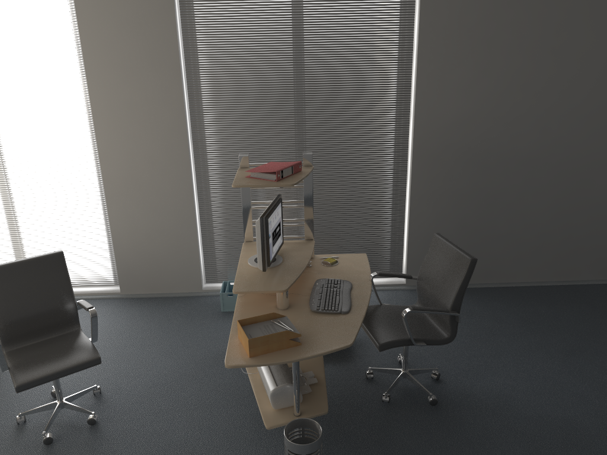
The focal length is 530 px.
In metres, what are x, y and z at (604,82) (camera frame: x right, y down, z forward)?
(2.61, -1.26, 4.55)

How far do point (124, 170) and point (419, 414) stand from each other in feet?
10.5

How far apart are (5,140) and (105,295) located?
1.69 meters

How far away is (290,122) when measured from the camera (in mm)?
4680

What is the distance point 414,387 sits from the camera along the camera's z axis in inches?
148

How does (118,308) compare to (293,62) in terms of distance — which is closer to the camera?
(293,62)

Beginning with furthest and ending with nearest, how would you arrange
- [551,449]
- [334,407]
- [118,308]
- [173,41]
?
[118,308] > [173,41] > [334,407] > [551,449]

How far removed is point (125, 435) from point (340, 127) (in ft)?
9.78

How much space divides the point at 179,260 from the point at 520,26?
366 cm

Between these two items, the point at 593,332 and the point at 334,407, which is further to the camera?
the point at 593,332

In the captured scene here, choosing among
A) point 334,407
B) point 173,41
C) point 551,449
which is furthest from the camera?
point 173,41

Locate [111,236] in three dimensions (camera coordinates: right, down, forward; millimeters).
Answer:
(-1828, 82, 4995)

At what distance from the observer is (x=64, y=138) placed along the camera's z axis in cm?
479

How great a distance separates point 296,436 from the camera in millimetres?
3146

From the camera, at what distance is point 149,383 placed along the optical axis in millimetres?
3872

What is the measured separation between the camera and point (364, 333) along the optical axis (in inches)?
175

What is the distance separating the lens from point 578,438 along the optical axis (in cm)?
326

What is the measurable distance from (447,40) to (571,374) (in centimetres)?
280

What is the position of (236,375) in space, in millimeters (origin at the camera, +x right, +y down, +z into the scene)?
(-504, 1108, 3937)

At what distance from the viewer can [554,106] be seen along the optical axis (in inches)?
182

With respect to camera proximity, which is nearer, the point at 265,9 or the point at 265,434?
the point at 265,434

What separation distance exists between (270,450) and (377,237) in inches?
95.8

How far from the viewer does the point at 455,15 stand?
14.2 feet
